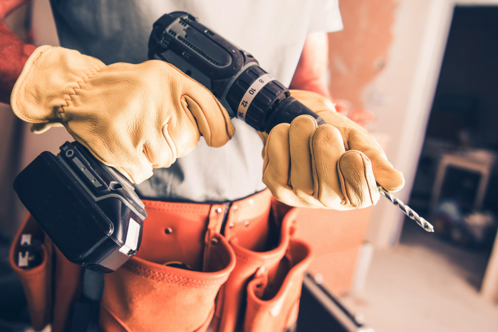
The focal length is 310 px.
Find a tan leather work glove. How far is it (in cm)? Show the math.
Pixel: (120, 107)
Edges: (16, 84), (231, 135)
Apparent size = sqrt((231 - 16)**2 + (135 - 84)**2) = 221 px
True size ~ 19.2 cm
Depth = focal length * true size / apparent size = 310 * 19.2 / 221 = 26.9 cm
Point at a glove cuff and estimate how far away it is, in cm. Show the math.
Pixel: (50, 83)
Edges: (15, 114), (82, 54)
Apparent size = sqrt((82 - 15)**2 + (114 - 54)**2) = 90 px
True size ~ 7.7 cm
Depth = focal length * true size / apparent size = 310 * 7.7 / 90 = 26.5 cm
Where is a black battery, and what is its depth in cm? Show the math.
Pixel: (84, 206)
Edges: (35, 159), (132, 255)
Apparent size = sqrt((132 - 35)**2 + (255 - 159)**2) = 136 px
True size ~ 11.5 cm
Depth = focal length * true size / apparent size = 310 * 11.5 / 136 = 26.2 cm
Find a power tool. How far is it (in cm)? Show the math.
Pixel: (106, 193)
Edges: (49, 235), (248, 54)
Apparent size = sqrt((248 - 49)**2 + (235 - 54)**2) = 269 px
True size ~ 23.6 cm
Depth = focal length * true size / apparent size = 310 * 23.6 / 269 = 27.2 cm
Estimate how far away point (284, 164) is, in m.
0.256
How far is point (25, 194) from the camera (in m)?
0.265
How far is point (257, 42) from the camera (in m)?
0.361
